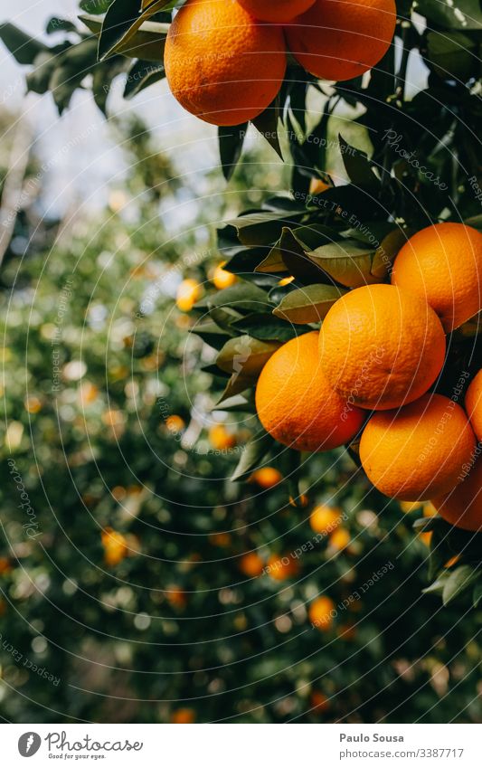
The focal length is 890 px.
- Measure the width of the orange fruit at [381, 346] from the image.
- Approximately 7.6 cm.
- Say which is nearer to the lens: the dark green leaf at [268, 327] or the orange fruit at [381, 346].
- The orange fruit.
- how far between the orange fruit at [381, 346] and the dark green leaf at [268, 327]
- Approximately 11.8 cm.
